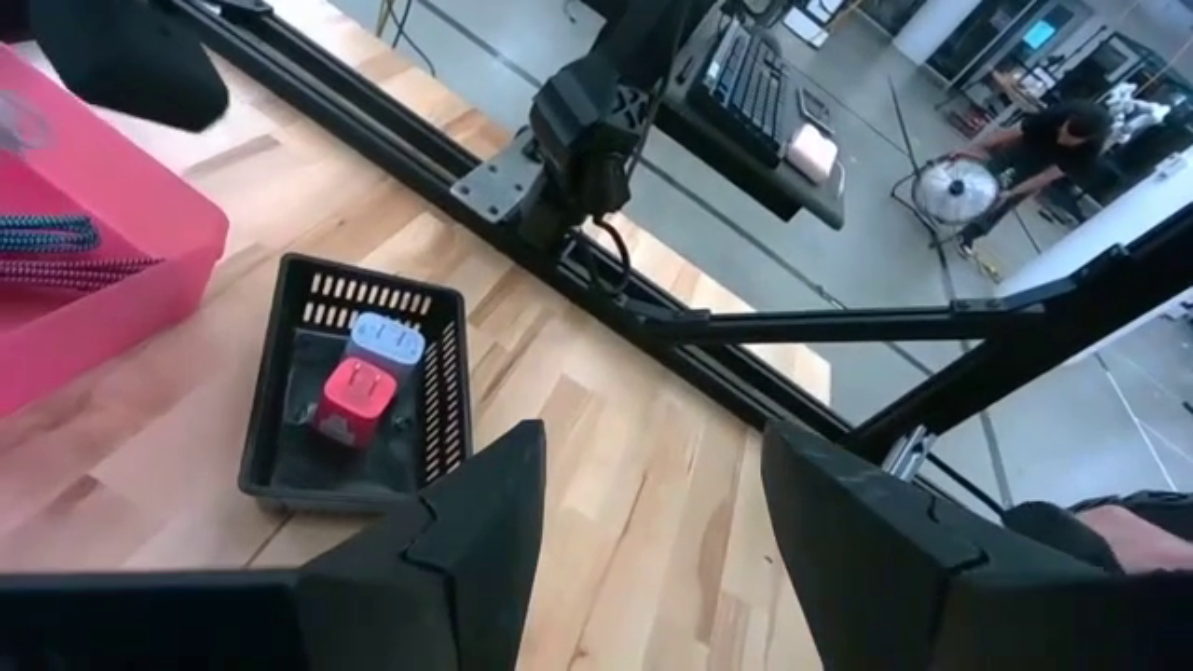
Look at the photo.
Tell me which way the small pink charger block at pixel (358, 388) should move sideways to be centred in the frame.

right

is the pink tray at pixel (88, 176) left or right of the black basket at pixel (304, 474) in this picture?

left

Would the small pink charger block at pixel (358, 388) turn out too wide for fingers spreading to 4.9 cm? Return a boolean.

false

Going by the picture alone, is the pink tray at pixel (88, 176) up or down from the small pink charger block at pixel (358, 388)? One word.

up

